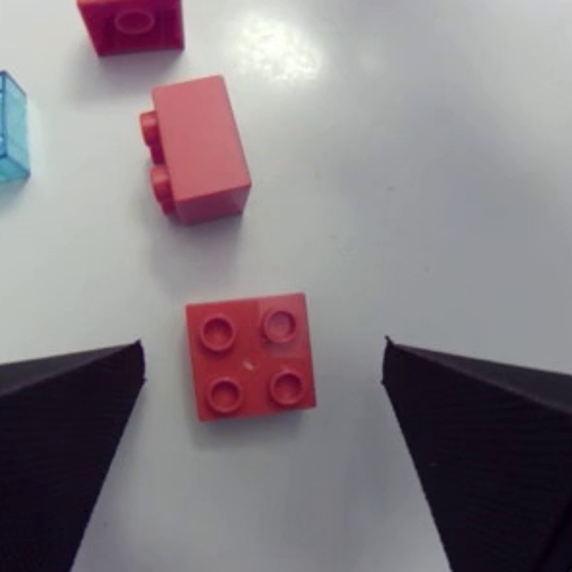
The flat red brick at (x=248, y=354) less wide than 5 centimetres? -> Yes
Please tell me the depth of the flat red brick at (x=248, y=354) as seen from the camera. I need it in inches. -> 4.3 inches
